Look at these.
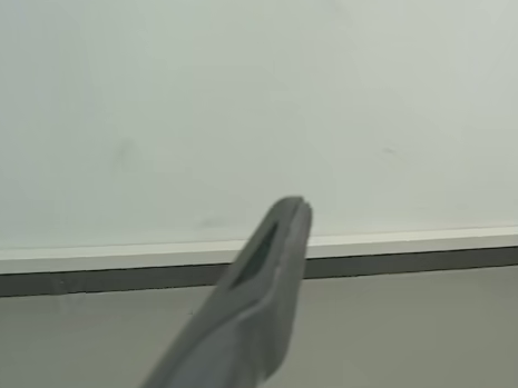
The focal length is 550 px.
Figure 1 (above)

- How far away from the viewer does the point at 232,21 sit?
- Around 521 mm.
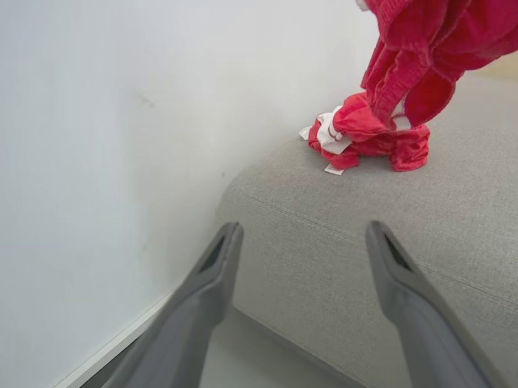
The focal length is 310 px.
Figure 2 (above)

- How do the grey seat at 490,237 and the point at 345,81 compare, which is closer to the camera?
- The grey seat at 490,237.
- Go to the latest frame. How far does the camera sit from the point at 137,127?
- Around 469 mm.
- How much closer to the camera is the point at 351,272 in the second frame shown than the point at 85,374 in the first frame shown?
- 301 mm.
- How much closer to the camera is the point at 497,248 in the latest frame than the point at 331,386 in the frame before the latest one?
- 308 mm.
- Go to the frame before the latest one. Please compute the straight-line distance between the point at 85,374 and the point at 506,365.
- Around 469 mm.
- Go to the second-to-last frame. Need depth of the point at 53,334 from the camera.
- Around 696 mm.
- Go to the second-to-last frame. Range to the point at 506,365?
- Around 601 mm.
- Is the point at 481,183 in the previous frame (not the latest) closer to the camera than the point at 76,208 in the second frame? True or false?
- False.
